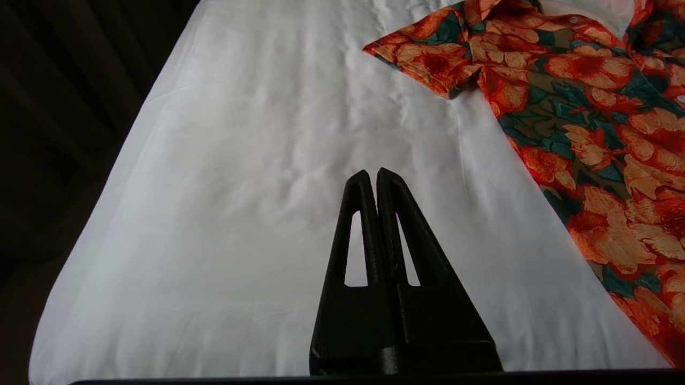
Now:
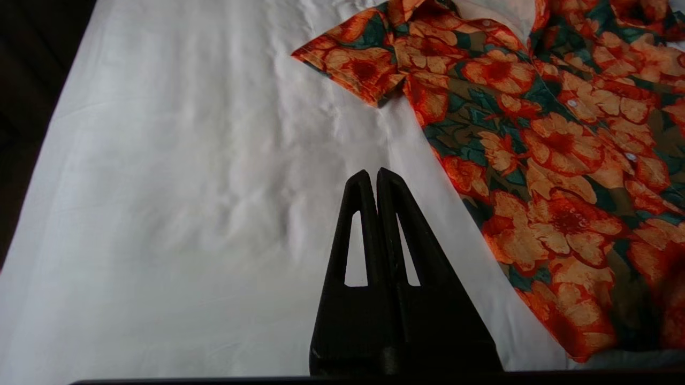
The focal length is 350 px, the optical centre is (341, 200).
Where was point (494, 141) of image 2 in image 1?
[582, 135]
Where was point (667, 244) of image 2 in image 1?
out of view
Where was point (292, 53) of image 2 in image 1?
[363, 48]
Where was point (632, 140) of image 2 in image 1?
out of view
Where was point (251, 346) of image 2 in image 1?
[300, 321]
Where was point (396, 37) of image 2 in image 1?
[471, 35]
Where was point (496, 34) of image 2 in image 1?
[586, 31]
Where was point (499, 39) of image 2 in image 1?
[589, 35]
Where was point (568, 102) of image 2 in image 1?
[678, 98]
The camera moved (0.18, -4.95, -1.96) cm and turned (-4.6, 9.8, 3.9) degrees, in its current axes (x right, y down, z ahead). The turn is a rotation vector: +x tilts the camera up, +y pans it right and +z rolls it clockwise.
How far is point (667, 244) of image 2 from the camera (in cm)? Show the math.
In image 1: out of view, so can't triangulate
Depth by eye ~ 36.8 cm
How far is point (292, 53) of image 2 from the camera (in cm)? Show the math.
In image 1: (363, 48)
Lens distortion: small
Corrected for the turn = (363, 48) rotated by (4.6, -9.8, -3.9) degrees = (291, 13)
Shift in y = 13 - 53 = -40 px
Pixels from centre = 13 - 200 = -187 px
Depth = (focal length * move down - pixels from centre * move ahead) / shift = (350 * (-4.95) - (-187) * (-1.96)) / (-40) = (-1732.5 - 366.52) / (-40) = -2099.02 / (-40) = 52.5 cm
